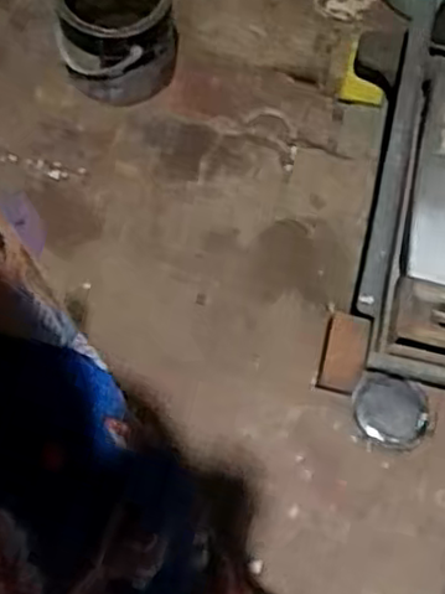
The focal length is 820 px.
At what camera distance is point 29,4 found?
1.223 metres

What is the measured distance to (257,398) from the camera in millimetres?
998

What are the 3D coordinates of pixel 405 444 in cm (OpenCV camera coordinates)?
(21.4, 17.1, 97.4)

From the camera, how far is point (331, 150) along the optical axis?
1.175 meters

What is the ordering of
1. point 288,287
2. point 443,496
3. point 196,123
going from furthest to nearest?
point 196,123, point 288,287, point 443,496

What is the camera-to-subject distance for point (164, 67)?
1.101 metres

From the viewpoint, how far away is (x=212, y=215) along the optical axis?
3.555 feet

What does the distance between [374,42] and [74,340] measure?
0.994 metres

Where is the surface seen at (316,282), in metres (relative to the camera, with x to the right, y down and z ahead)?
(0.121, -0.020, 1.056)

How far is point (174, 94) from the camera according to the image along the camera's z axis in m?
1.171

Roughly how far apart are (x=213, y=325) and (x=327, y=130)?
364 mm

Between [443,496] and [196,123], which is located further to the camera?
[196,123]

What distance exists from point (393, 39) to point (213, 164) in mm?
312

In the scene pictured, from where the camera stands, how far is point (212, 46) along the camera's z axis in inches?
48.58

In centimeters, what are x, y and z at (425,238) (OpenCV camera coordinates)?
(25.0, -7.2, 100.4)

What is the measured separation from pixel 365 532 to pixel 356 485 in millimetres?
51

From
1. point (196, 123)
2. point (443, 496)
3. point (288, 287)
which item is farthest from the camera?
point (196, 123)

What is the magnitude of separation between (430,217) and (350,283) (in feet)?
0.429

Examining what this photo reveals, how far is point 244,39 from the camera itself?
1.229 m

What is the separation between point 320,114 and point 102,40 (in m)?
0.346

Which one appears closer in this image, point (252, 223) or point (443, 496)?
point (443, 496)

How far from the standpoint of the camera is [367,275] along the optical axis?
37.78 inches

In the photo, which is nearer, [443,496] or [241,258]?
[443,496]
